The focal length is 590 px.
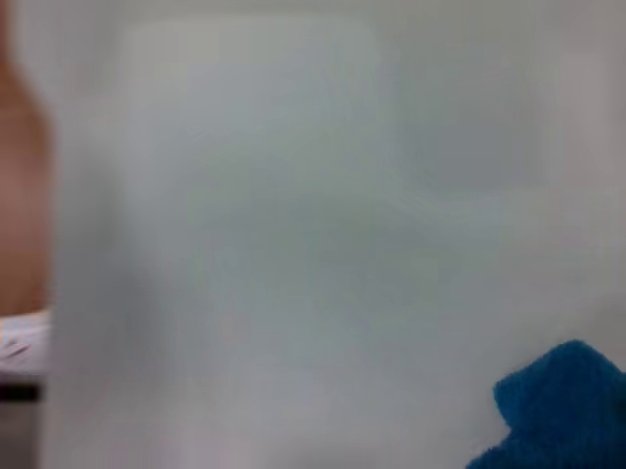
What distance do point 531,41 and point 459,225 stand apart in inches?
3.20

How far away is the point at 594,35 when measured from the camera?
0.24 meters

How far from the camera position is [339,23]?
0.26 meters

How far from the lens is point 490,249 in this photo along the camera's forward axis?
222 mm

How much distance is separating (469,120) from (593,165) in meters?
0.05

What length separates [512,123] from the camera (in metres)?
0.23

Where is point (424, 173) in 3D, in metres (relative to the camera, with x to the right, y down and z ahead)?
(0.041, -0.025, 0.234)

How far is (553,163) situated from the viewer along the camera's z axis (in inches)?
8.91

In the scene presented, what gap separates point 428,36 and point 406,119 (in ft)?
0.12

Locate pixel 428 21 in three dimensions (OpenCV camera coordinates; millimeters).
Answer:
(46, -90, 249)

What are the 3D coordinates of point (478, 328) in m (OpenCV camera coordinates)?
(0.058, 0.034, 0.216)

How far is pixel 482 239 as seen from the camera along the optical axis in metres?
0.22

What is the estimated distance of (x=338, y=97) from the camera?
24.8 cm

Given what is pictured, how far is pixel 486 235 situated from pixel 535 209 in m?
0.02

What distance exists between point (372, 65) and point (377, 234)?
73 millimetres

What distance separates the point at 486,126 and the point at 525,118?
1.5 cm

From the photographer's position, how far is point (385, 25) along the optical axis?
0.25m

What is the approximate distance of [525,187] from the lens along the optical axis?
22.6cm
